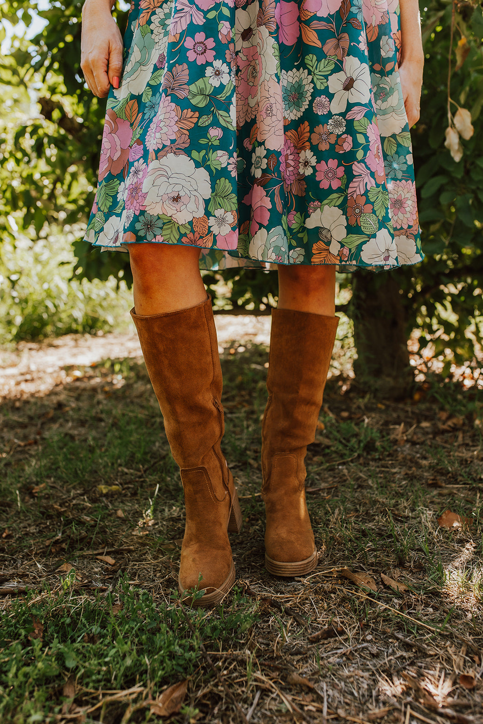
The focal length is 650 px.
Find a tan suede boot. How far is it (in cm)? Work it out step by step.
Position in the image: (194, 441)
Endpoints: (177, 311), (218, 602)
Apparent span = sqrt((218 - 177)^2 + (602 - 311)^2) = 294 px
Real span ≈ 42.0 cm
Distance = focal length * real span / apparent span = 650 * 42.0 / 294 = 92.9 cm
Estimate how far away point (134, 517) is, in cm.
117.0
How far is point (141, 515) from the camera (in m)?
1.17
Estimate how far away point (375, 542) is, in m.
1.04
